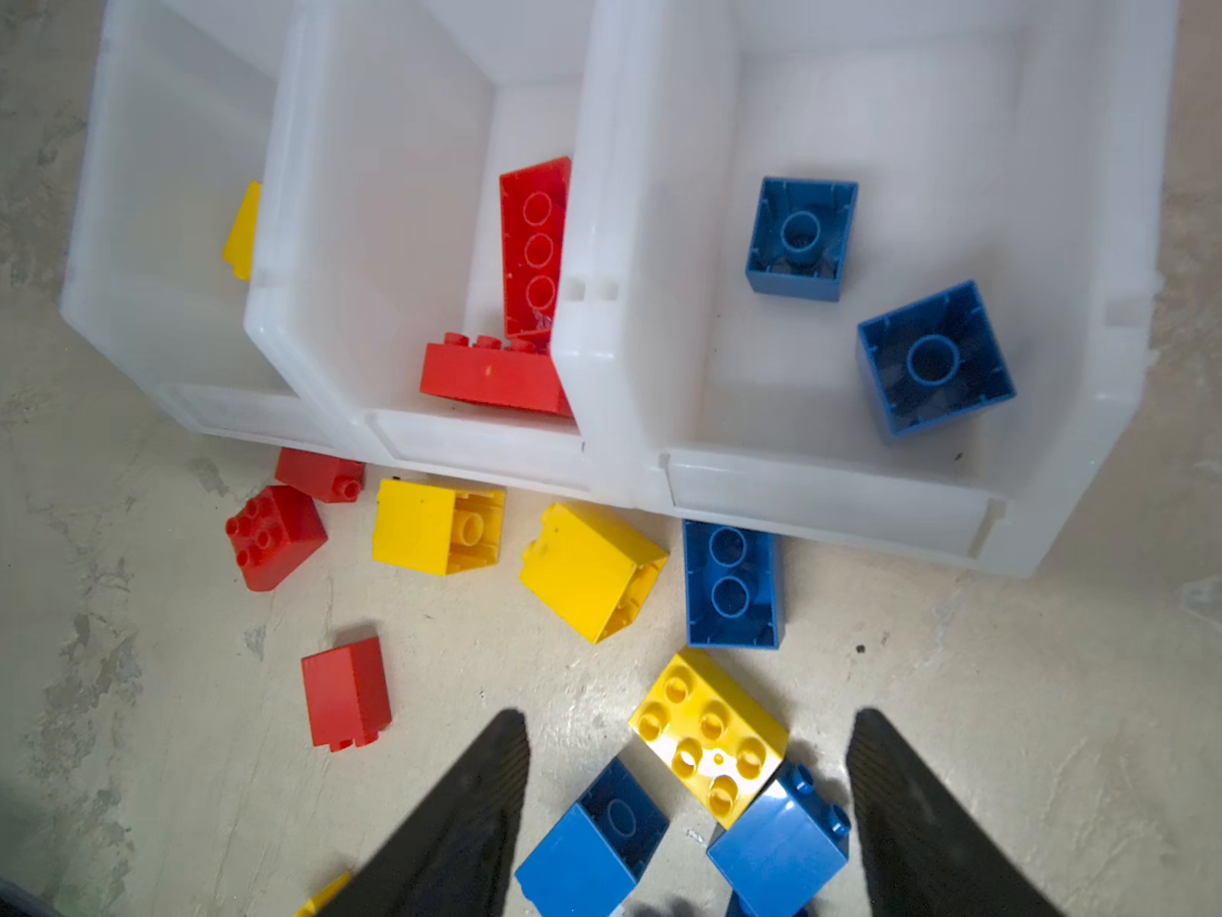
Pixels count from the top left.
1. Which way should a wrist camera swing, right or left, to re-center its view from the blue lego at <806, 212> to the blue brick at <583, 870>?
Left.
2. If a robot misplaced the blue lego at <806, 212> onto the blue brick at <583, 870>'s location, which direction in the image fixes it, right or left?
Right.
